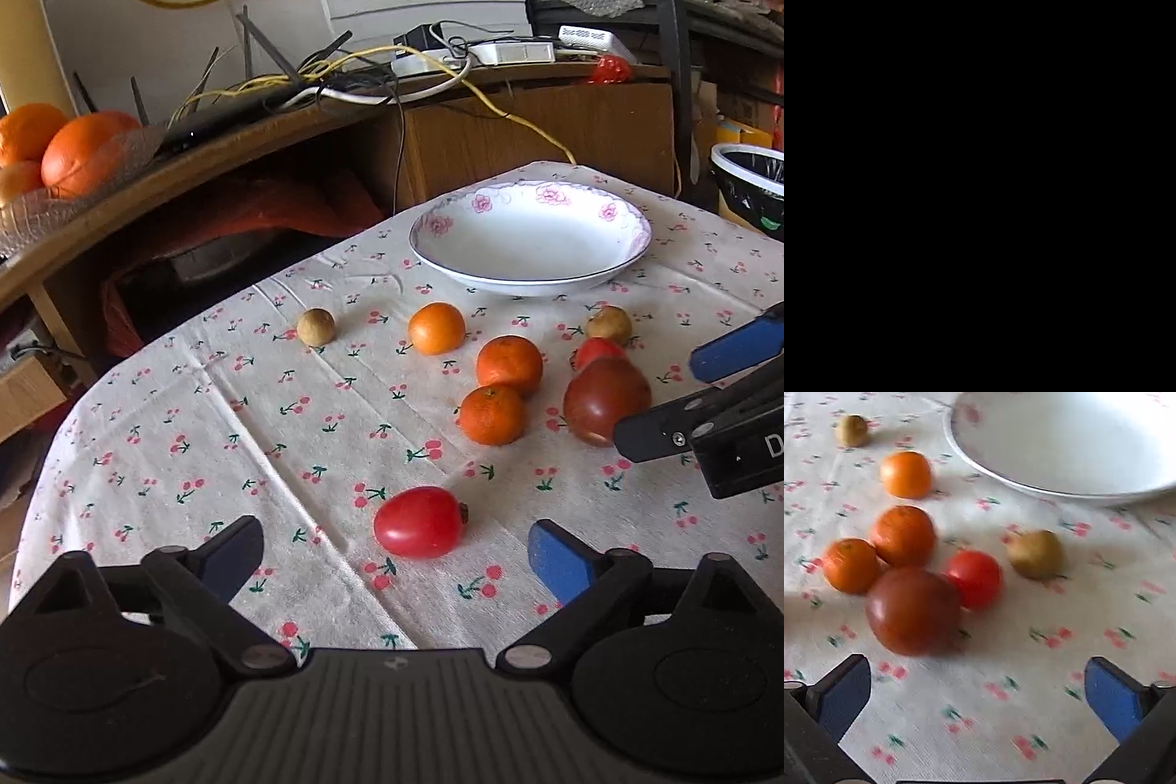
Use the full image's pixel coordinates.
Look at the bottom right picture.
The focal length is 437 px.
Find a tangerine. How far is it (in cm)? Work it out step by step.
Pixel: (851, 565)
Edge pixels: (833, 587), (869, 543)
Size in the image = sqrt((869 - 833)**2 + (587 - 543)**2) = 57 px
True size ~ 2.8 cm
Distance = focal length * true size / size in the image = 437 * 2.8 / 57 = 21.5 cm
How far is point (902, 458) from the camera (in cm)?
25.3
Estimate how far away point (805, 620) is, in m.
0.205
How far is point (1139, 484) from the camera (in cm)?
24.8
